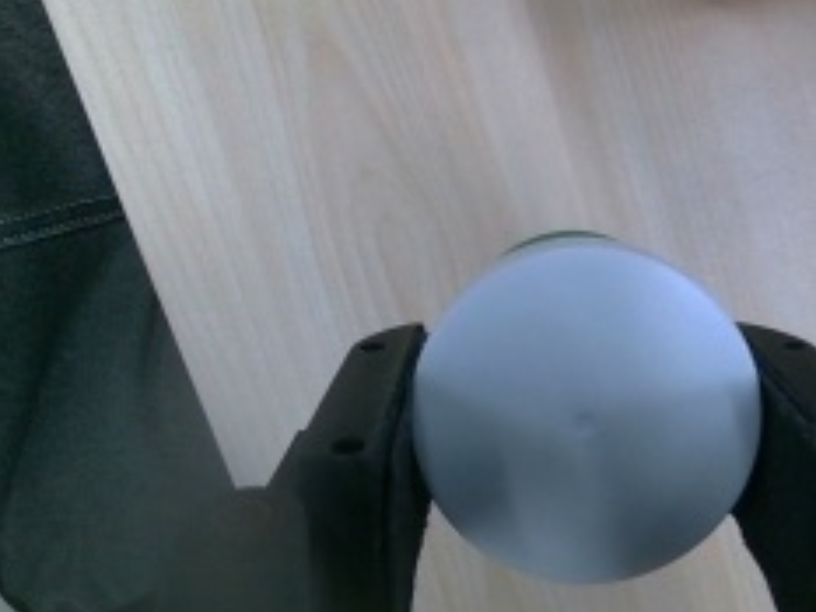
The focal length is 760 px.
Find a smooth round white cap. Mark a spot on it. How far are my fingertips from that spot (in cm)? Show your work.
Where the fingertips would meet: at (566, 397), depth ≈ 11.2 cm
Smooth round white cap: at (586, 382), depth ≈ 7.6 cm
Ahead = object depth - fingertip depth = 7.6 - 11.2 = -3.6 cm
Right of the fingertips ≈ -0.1 cm
Down from the fingertips ≈ -0.4 cm
Distance = sqrt(ahead^2 + right^2 + down^2) = sqrt((-3.6)^2 + (-0.1)^2 + (-0.4)^2) = 3.6 cm
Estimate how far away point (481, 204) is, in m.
0.208
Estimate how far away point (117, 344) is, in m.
0.297
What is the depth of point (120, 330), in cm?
29.7
